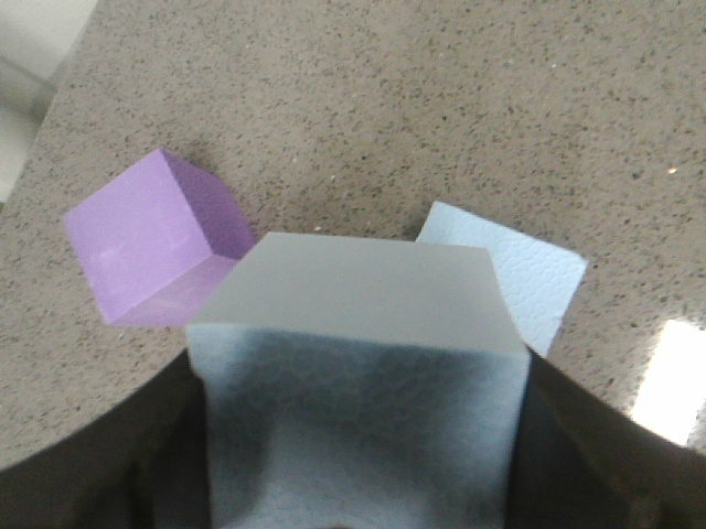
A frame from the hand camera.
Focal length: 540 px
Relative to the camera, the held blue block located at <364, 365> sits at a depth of 8.9cm.
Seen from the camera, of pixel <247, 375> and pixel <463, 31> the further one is pixel <463, 31>.
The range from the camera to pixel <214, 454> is 9.8cm.
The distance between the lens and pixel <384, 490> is 9.6cm.
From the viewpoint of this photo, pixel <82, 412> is 30.6cm away.
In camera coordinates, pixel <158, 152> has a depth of 25.0cm.
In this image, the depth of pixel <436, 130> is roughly 27.9cm.
